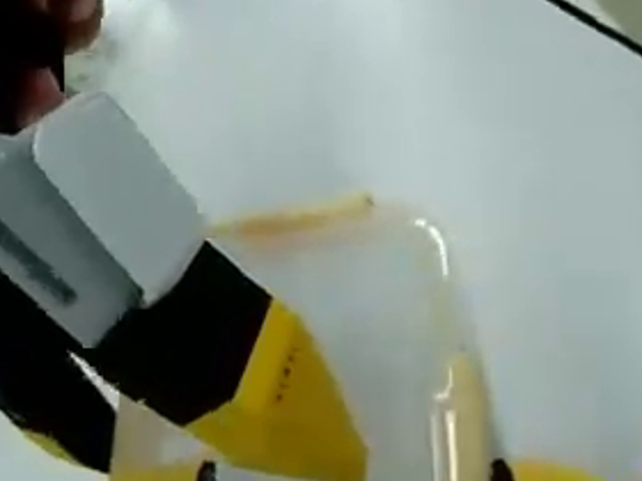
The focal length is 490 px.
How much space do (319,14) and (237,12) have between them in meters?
0.113

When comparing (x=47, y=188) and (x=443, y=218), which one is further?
(x=443, y=218)

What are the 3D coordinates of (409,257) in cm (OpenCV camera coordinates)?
(4.2, 0.8, 22.9)

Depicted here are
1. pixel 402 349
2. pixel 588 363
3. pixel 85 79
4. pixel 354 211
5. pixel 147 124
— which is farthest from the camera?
pixel 85 79

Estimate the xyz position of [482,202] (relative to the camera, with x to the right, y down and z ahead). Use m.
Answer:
(0.079, -0.019, 0.230)

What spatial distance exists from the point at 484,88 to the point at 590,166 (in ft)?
0.279

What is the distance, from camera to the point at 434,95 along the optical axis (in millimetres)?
282

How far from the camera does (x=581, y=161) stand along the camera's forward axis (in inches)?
8.66

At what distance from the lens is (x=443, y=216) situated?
234mm

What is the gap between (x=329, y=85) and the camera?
324 millimetres

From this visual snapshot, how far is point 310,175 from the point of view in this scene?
0.283 metres

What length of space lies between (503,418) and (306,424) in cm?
11.2

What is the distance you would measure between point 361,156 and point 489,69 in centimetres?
10.0

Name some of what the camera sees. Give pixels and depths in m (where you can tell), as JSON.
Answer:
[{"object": "white table", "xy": [363, 56], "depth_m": 0.330}, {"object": "clear plastic food container", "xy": [363, 445]}]

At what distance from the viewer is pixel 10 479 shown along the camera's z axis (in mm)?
245

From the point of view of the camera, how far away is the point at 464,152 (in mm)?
250

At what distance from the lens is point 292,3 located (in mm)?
418
